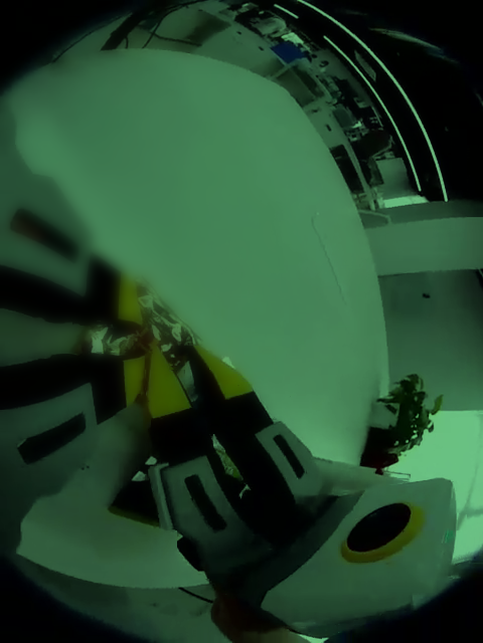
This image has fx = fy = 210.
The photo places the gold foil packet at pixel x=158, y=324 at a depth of 0.130 meters.
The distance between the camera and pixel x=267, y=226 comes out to 0.222 meters.
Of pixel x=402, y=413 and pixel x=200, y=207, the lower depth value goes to pixel x=200, y=207.
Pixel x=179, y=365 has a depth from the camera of 0.138 meters.
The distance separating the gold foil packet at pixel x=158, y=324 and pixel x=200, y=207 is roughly 0.104 meters.
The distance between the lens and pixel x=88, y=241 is 0.052 meters.
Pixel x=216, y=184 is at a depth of 0.169 meters.
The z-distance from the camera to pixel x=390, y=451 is 0.611 meters.
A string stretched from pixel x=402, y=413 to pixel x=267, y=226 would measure 0.875 meters.
